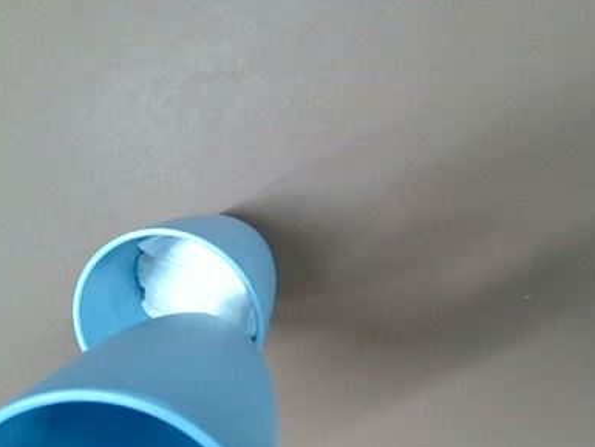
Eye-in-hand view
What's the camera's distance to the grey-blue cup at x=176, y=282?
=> 30 centimeters
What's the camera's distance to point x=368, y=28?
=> 32 centimeters
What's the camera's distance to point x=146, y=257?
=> 30 centimeters
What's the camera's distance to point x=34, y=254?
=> 36 centimeters
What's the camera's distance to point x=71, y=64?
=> 34 centimeters
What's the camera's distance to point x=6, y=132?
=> 35 centimeters
